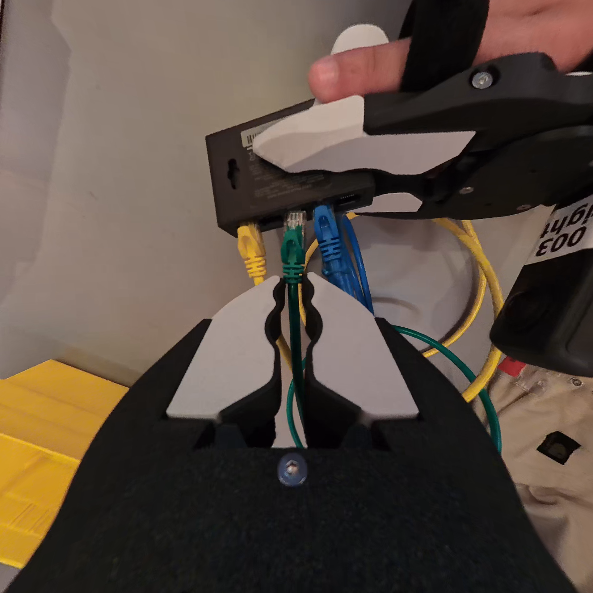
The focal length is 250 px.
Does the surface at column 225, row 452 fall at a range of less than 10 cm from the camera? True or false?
True
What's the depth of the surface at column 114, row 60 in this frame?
About 21.4 cm
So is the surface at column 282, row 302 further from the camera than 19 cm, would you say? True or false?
False
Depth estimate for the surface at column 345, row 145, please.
About 10.1 cm
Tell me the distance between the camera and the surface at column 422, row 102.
About 8.4 cm
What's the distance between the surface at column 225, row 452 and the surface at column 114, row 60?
About 32.0 cm
